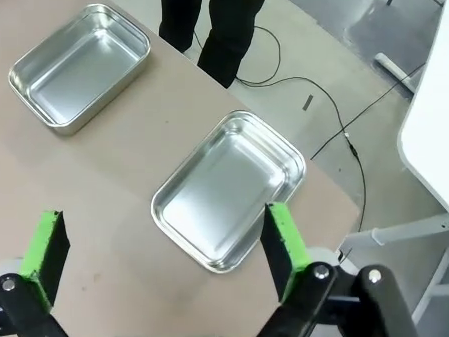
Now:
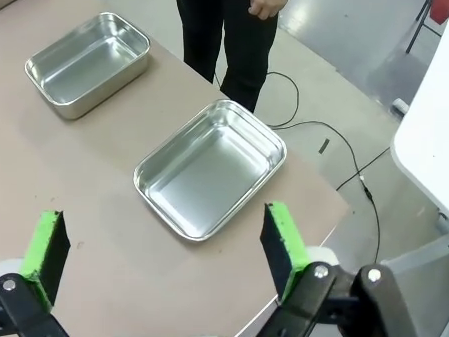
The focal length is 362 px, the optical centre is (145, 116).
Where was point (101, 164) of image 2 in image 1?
[107, 185]
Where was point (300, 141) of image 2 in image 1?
[284, 98]
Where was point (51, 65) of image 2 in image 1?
[36, 69]
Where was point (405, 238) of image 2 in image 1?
[390, 195]
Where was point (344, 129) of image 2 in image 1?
[327, 84]
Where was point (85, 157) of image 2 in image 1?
[89, 178]
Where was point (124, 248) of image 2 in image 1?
[143, 275]
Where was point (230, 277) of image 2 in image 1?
[251, 293]
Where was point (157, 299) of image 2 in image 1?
[182, 323]
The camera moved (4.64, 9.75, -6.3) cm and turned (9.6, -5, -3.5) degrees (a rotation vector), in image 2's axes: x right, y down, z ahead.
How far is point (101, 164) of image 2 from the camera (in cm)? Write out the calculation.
Match in image 1: (107, 185)
Lens distortion: small
Corrected for the turn = (107, 185) rotated by (-9.6, 5, 3.5) degrees = (132, 248)
Shift in y = 248 − 164 = 84 px
Pixels from centre = 248 − 116 = 132 px
Depth = (focal length × move down − pixels from centre × move ahead) / shift = (362 × 9.75 − 132 × (-6.3)) / 84 = (3529.5 − (-831.6)) / 84 = 4361.1 / 84 = 51.9 cm
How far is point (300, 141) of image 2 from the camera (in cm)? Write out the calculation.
Match in image 1: (284, 98)
Lens distortion: too large to triangulate
Estimated depth ≈ 149.1 cm
